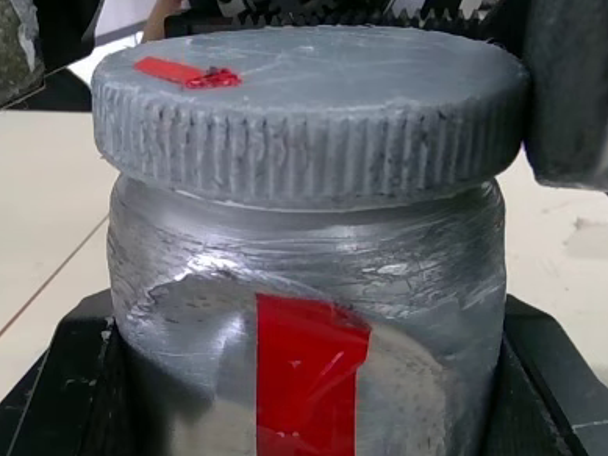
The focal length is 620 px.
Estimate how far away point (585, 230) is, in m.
0.39
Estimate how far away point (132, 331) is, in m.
0.07
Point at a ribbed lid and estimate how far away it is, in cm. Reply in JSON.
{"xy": [344, 116], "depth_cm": 5.3}
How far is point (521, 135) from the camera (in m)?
0.06
